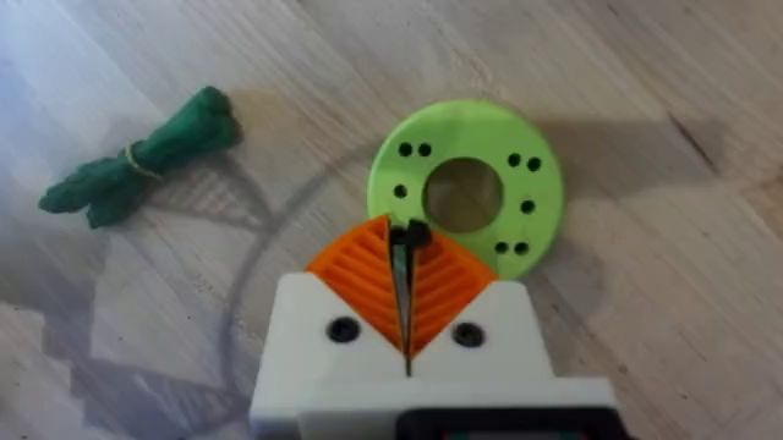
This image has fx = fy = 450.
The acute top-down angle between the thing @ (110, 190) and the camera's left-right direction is 32 deg.
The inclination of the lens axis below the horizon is 79 deg.
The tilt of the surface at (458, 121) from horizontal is 3 deg.
